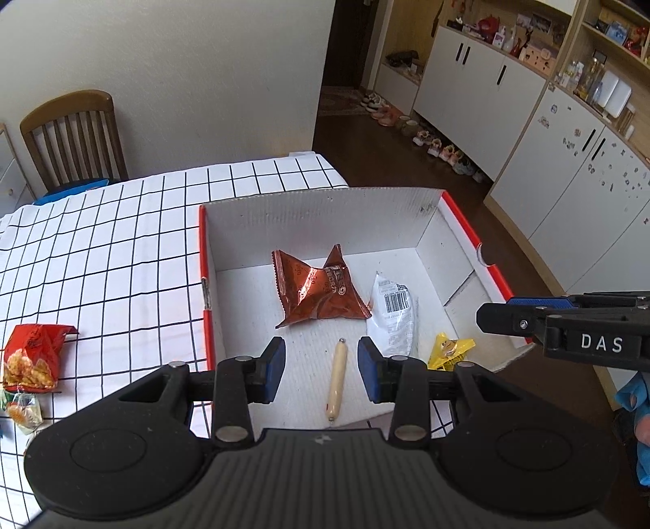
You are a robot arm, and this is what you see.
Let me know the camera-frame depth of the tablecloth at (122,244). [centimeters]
35.5
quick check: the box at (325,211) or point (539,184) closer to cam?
box at (325,211)
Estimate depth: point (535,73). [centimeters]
111.2
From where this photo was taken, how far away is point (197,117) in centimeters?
97.2
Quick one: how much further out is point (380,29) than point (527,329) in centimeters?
193.9
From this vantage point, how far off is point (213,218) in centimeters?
28.3
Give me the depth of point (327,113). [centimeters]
226.7
